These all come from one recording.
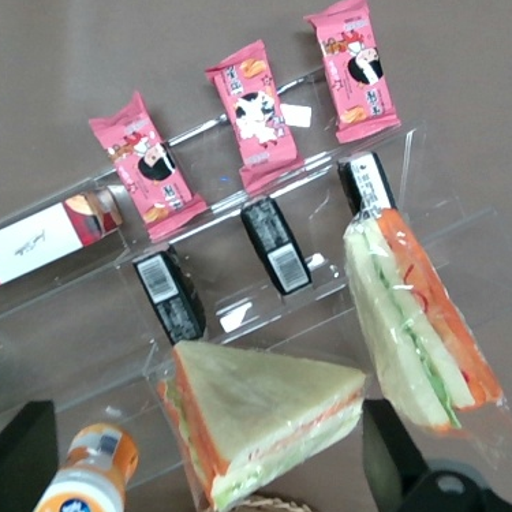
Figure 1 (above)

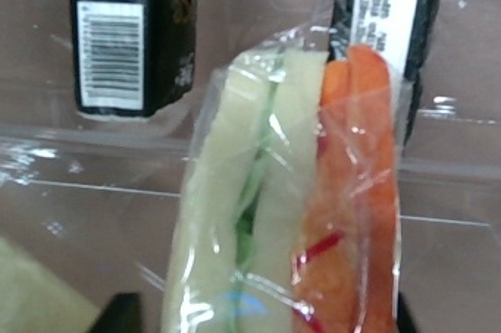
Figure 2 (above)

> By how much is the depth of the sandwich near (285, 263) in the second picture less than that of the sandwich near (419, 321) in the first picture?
21.1 cm
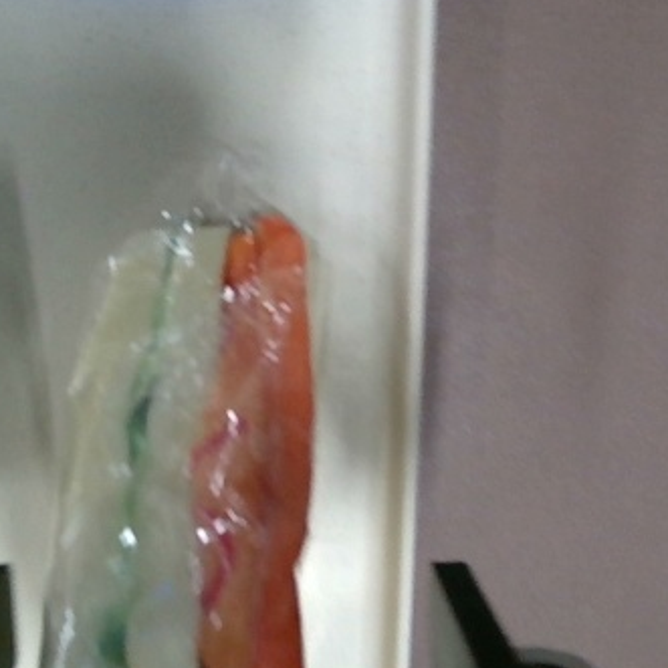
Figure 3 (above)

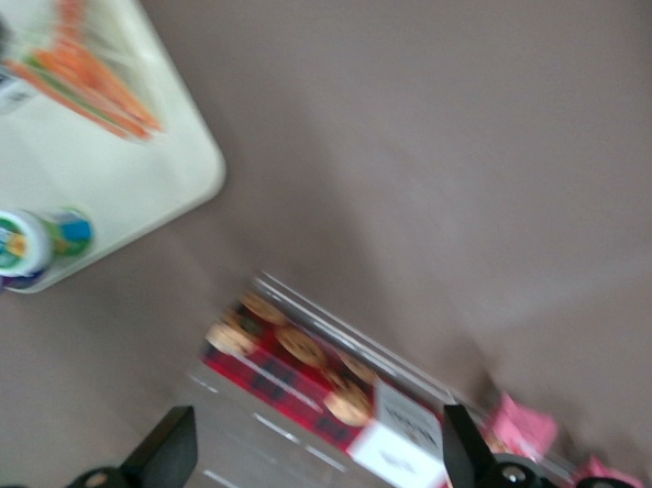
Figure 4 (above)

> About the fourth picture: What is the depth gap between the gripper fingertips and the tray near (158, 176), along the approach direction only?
around 27.2 cm
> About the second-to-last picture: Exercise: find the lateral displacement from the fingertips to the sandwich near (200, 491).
left by 0.4 cm
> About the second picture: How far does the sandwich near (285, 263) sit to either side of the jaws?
right by 0.7 cm
